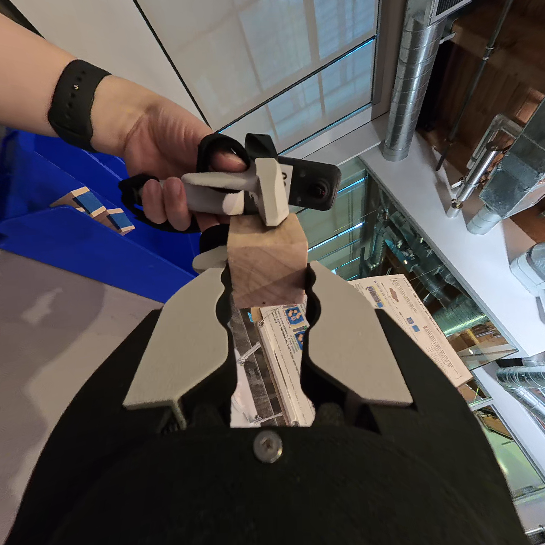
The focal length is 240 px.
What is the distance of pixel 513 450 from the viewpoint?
3.179m

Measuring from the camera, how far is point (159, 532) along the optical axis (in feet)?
0.128

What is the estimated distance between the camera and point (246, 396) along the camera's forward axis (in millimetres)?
587

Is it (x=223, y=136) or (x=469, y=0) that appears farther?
(x=469, y=0)

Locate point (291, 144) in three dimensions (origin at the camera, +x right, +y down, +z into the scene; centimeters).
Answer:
(25.6, -176.0, 339.7)

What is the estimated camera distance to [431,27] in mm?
2009

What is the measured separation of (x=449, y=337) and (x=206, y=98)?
5461 millimetres

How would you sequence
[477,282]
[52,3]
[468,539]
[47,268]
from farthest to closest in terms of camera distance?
1. [477,282]
2. [52,3]
3. [47,268]
4. [468,539]

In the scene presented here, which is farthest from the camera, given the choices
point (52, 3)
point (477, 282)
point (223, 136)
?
point (477, 282)

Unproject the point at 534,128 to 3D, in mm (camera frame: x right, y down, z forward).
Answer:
(1724, -948, 1634)

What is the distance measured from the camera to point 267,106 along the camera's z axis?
284.1 cm

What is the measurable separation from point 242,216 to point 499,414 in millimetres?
4423

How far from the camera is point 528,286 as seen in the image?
2283 mm

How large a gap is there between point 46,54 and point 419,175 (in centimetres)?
367.4

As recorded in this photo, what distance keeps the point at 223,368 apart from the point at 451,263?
318.0 centimetres

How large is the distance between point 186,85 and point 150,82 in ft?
1.037

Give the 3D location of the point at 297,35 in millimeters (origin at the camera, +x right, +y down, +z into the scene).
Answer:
(240, -2301, 2412)

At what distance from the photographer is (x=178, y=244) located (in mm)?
530

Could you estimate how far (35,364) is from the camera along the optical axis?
231mm

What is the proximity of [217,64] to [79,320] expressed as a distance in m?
2.914

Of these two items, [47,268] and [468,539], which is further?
[47,268]

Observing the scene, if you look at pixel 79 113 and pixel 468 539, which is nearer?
pixel 468 539

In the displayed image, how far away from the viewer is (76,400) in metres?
0.062
